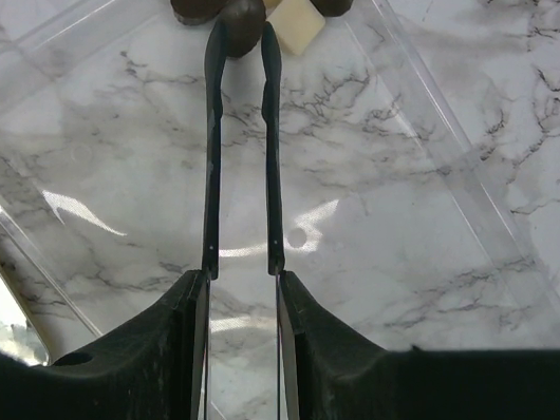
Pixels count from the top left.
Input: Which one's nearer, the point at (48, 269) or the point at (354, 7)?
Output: point at (48, 269)
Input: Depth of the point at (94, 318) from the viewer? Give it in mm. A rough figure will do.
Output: 230
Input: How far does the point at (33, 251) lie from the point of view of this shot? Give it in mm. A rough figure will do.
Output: 220
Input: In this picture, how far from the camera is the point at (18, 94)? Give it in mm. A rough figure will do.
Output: 216
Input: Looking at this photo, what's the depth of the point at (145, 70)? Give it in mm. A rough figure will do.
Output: 232
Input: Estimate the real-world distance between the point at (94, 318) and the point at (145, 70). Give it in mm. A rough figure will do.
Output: 144
